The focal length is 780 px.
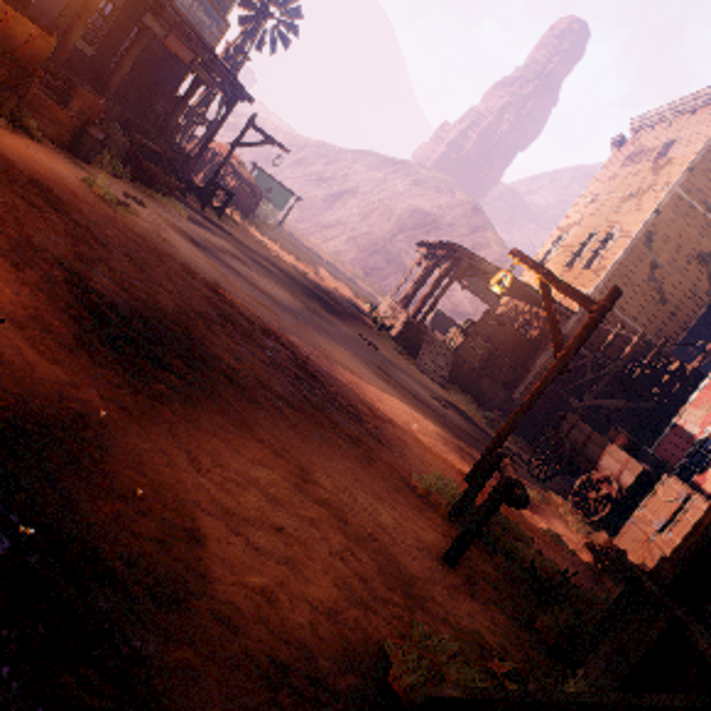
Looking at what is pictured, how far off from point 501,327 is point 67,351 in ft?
66.7

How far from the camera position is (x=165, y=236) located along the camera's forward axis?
44.2 feet

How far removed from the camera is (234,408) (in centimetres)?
674

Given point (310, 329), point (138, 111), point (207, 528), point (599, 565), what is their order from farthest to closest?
point (138, 111) > point (310, 329) > point (599, 565) > point (207, 528)

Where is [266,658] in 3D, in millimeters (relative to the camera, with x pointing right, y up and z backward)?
(-394, -1352, -3448)

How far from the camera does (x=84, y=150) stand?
49.7 feet

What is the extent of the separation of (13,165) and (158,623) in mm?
8622

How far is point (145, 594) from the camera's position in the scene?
3.28 m

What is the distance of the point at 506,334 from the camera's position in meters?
24.8

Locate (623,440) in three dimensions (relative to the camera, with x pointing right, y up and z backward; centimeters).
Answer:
(564, -180, -1615)

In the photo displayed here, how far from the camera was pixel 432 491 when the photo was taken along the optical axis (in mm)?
8459

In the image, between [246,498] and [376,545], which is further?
[376,545]

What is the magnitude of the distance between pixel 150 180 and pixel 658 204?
1512 cm

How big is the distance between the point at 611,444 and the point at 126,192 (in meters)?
10.7

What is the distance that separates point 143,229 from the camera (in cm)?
1260

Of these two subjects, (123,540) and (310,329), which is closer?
(123,540)

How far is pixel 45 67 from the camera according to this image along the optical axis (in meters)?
17.7

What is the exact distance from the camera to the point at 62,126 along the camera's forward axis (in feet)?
47.8

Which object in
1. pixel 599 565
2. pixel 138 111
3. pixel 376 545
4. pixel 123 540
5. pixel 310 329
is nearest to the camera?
pixel 123 540

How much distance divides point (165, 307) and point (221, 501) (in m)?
4.26

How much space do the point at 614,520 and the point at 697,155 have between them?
1196 centimetres

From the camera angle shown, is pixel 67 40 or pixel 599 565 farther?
pixel 67 40

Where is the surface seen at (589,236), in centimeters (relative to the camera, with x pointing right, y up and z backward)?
(855, 427, -2841)
